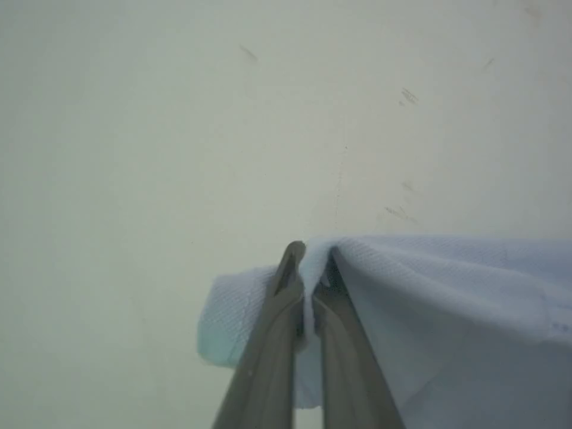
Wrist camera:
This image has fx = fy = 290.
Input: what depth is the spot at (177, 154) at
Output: Looks like 223 mm.
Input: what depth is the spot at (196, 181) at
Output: Looks like 222 mm.
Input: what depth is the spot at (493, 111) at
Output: Looks like 173 mm.
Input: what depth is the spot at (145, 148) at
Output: Looks like 225 mm.
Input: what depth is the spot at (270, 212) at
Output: Looks like 205 mm.
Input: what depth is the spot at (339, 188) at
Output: Looks like 191 mm.
